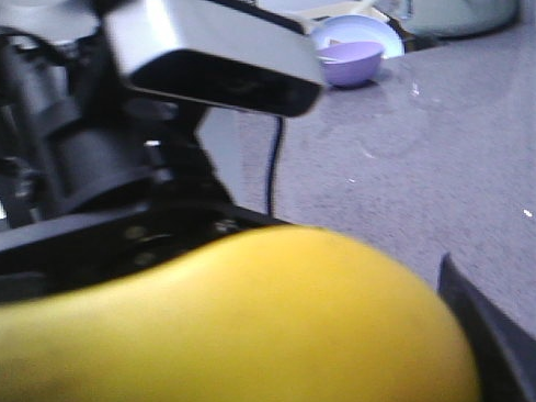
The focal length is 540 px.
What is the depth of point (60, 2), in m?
0.23
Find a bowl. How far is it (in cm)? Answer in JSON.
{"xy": [351, 63], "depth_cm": 89.8}
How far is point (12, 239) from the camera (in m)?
0.16
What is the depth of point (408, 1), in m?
1.11
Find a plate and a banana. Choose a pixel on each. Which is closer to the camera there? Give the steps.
Plate: at (348, 28), depth ≈ 119.6 cm
Banana: at (277, 337), depth ≈ 6.8 cm
Compare the depths: 6.8 < 119.6
Closer: banana
